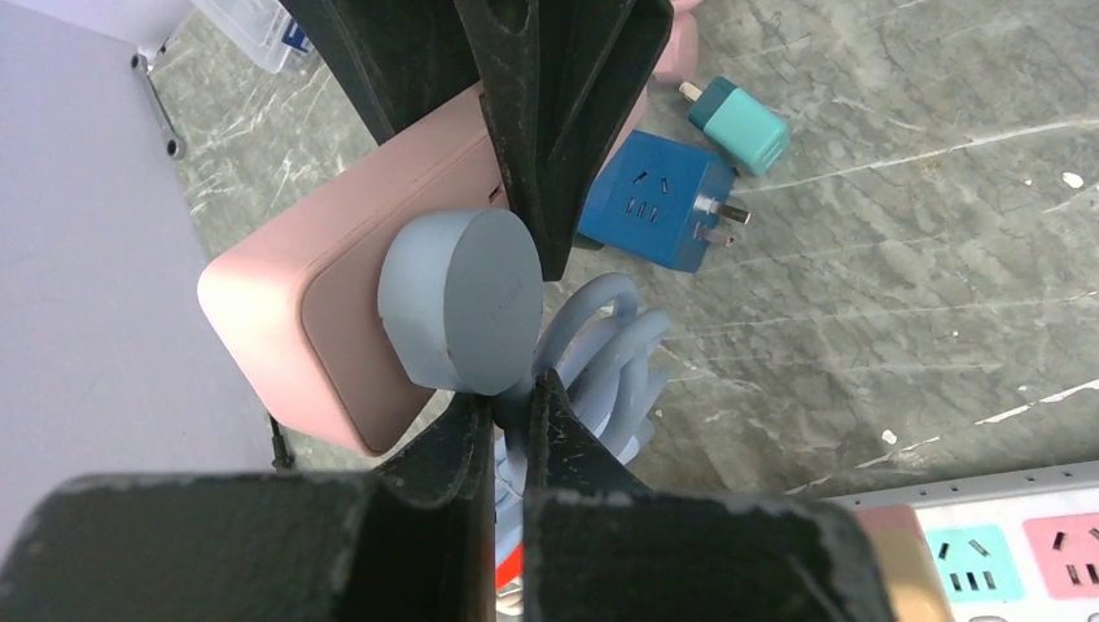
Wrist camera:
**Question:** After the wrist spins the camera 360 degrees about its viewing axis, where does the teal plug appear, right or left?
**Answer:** right

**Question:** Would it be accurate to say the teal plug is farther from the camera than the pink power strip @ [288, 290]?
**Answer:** yes

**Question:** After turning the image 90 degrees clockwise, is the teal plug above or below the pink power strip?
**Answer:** below

